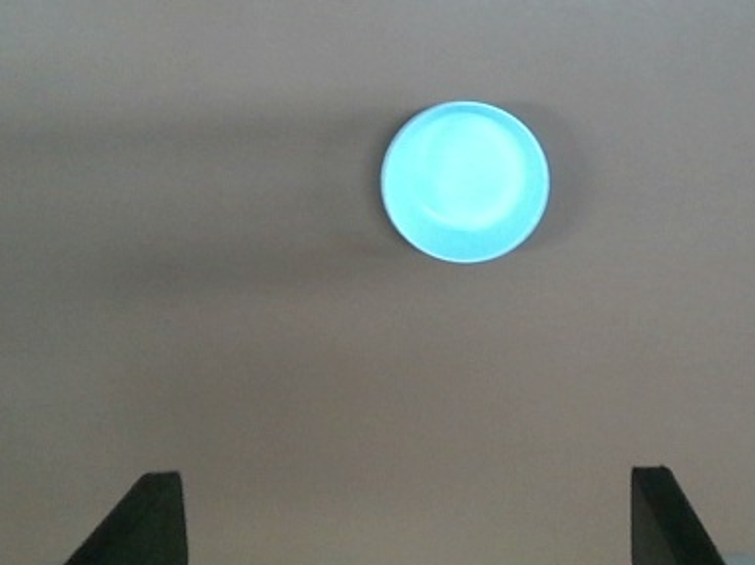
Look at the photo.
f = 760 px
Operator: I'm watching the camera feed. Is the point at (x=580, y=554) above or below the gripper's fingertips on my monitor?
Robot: In the picture, the point at (x=580, y=554) is below the gripper's fingertips.
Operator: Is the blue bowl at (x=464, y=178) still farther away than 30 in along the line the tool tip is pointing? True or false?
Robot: False.
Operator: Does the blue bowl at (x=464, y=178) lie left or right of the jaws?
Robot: Right, I think.
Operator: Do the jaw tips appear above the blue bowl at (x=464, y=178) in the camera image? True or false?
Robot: False.
